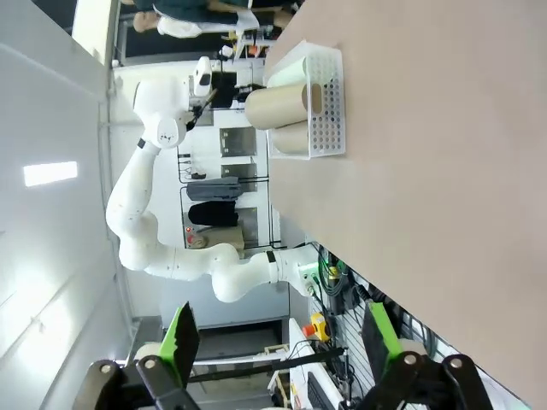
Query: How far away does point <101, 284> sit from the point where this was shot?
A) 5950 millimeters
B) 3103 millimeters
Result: B)
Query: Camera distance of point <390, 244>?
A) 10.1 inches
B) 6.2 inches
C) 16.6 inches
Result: C)
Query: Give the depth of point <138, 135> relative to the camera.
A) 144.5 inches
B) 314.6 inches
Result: A)
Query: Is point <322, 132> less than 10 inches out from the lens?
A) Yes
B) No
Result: B)
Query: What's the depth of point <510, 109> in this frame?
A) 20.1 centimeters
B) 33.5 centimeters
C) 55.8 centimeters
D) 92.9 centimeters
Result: A)
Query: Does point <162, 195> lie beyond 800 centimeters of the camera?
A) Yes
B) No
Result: B)
